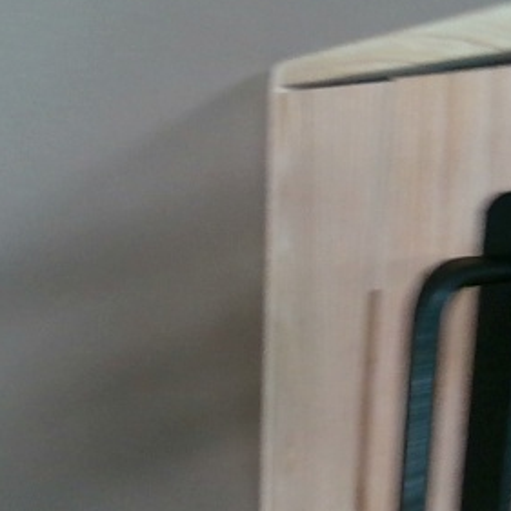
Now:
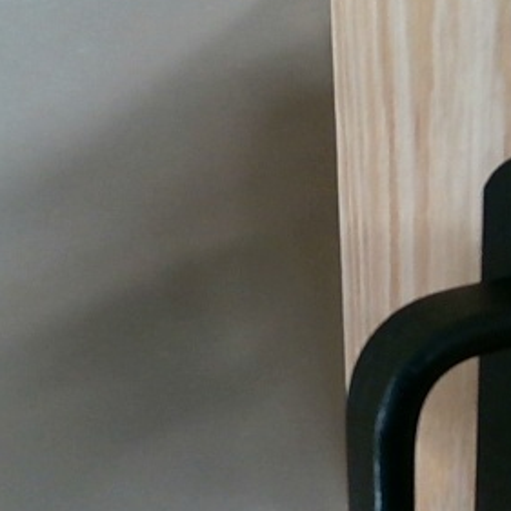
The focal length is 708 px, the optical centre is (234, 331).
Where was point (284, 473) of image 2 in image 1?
[198, 476]
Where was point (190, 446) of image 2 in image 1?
[118, 441]
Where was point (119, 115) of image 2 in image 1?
[87, 161]
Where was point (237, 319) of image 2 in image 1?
[167, 335]
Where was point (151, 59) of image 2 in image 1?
[117, 122]
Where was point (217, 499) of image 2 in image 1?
[138, 492]
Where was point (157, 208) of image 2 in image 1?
[110, 237]
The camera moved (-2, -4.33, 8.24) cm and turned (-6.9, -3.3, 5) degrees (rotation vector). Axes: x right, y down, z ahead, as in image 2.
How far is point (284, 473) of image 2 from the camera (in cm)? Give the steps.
In image 1: (198, 476)
Lens distortion: small
Without the rotation = (198, 476) rotated by (6.9, 3.3, -5) degrees = (248, 390)
Parallax in y = 390 − 473 = -83 px
Pixels from centre = 390 − 331 = 59 px
Depth = (focal length × move down − pixels from centre × move ahead) ÷ parallax = (708 × (-4.33) − 59 × 8.24) ÷ (-83) = (-3065.64 − 486.16) ÷ (-83) = -3551.8 ÷ (-83) = 42.8 cm
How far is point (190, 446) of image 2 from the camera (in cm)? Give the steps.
In image 1: (118, 441)
Lens distortion: small
Without the rotation = (118, 441) rotated by (6.9, 3.3, -5) degrees = (167, 362)
Parallax in y = 362 − 446 = -84 px
Pixels from centre = 362 − 331 = 31 px
Depth = (focal length × move down − pixels from centre × move ahead) ÷ parallax = (708 × (-4.33) − 31 × 8.24) ÷ (-84) = (-3065.64 − 255.44) ÷ (-84) = -3321.08 ÷ (-84) = 39.5 cm
